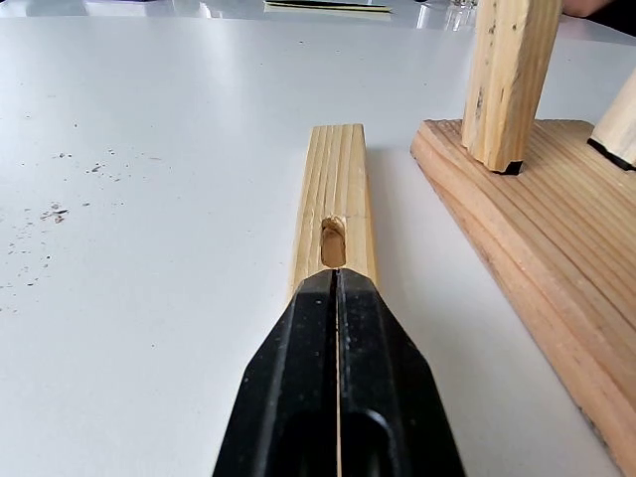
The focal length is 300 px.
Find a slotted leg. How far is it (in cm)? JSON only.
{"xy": [334, 188], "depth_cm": 14.4}
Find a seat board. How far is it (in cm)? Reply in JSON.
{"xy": [537, 228], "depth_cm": 13.7}
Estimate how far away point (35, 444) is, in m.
0.087
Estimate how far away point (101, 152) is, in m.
0.188
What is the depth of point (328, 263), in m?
0.122
